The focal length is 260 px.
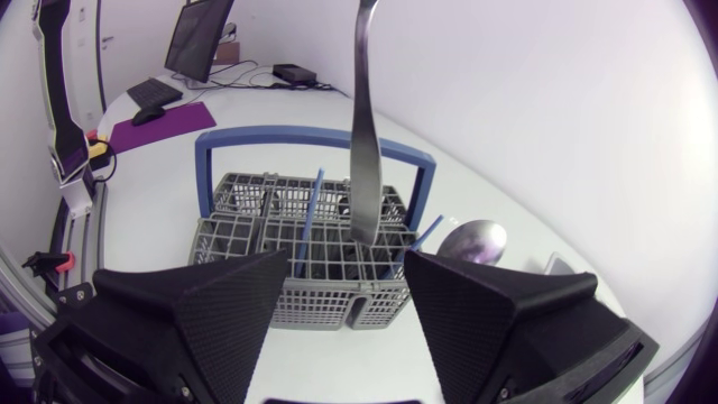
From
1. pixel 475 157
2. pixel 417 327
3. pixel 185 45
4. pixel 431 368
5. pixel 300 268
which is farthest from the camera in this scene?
pixel 185 45

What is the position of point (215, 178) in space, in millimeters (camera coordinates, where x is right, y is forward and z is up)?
(-266, 462, 21)

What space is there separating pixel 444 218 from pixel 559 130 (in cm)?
39.3

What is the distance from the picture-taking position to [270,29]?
4.555ft

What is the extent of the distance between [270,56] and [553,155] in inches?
64.44

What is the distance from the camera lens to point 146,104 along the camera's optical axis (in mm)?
679

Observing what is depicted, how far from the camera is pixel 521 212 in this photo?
22.14 inches

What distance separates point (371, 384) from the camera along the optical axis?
226 millimetres

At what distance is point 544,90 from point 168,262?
0.851 meters

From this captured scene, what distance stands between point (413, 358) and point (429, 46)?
80.0 cm

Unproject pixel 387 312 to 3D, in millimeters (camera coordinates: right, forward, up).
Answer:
(43, 258, -137)

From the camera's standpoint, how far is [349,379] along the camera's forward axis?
0.228m

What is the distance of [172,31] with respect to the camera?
5.652ft

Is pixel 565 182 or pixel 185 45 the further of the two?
pixel 185 45

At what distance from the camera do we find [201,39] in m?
0.769

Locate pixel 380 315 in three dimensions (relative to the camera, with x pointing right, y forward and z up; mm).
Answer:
(36, 262, -143)

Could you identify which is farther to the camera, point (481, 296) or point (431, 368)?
point (431, 368)

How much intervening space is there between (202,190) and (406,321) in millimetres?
289

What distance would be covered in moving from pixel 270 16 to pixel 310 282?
5.731 ft

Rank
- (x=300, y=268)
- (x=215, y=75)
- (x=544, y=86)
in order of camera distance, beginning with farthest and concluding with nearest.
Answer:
(x=215, y=75)
(x=544, y=86)
(x=300, y=268)

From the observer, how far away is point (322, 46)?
106.6 cm

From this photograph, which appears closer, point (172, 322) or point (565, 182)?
point (172, 322)

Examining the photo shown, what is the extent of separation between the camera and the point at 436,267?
8.1 cm
